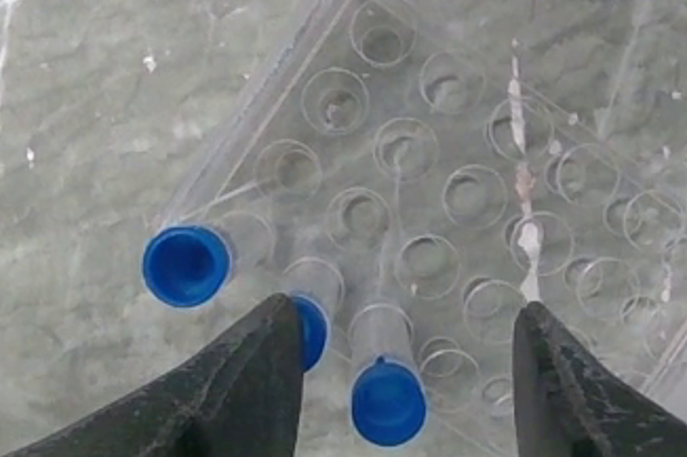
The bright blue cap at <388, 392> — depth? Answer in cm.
Approximately 16 centimeters.

